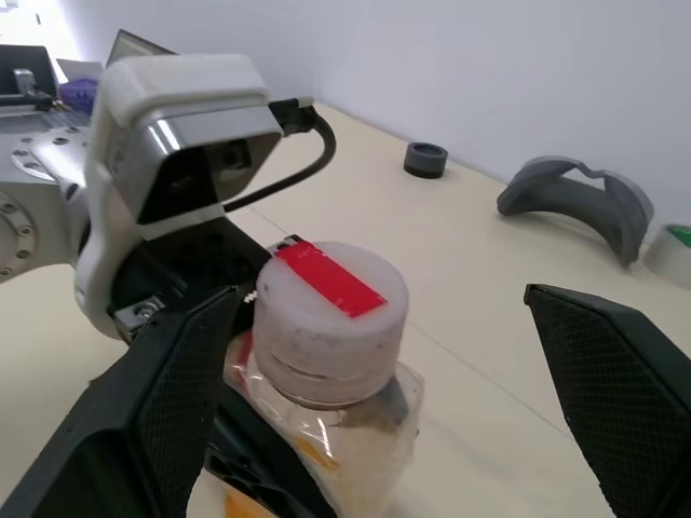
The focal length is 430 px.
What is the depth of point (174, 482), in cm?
6.6
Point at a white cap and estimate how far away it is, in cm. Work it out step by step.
Position in the image: (325, 356)
Endpoints: (256, 308), (401, 338)
Span in the image = √((401 - 256)² + (338 - 308)²) = 148 px
Real span ≈ 3.8 cm
Distance from the camera = focal length × real span / span in the image = 430 × 3.8 / 148 = 11.0 cm
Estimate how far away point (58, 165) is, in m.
0.181
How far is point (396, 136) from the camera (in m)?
0.769
